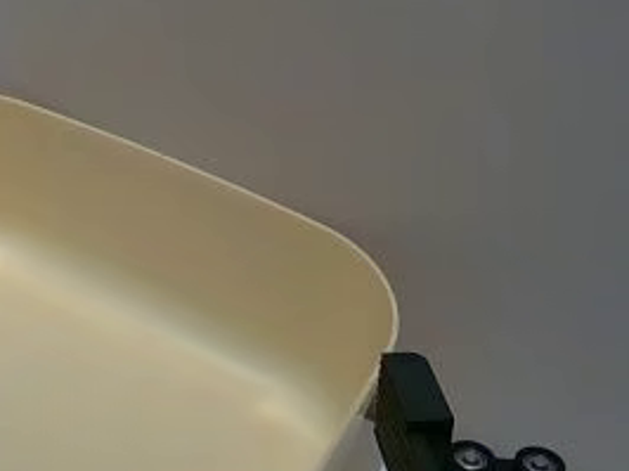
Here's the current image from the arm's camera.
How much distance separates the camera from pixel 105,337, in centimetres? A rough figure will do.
40cm.
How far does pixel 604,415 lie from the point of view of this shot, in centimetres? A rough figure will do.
35cm.
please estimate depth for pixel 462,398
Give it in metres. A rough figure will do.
0.37m.
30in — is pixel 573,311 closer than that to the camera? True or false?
True.
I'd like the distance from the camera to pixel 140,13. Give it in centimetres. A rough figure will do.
34cm.
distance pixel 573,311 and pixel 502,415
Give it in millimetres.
60mm.
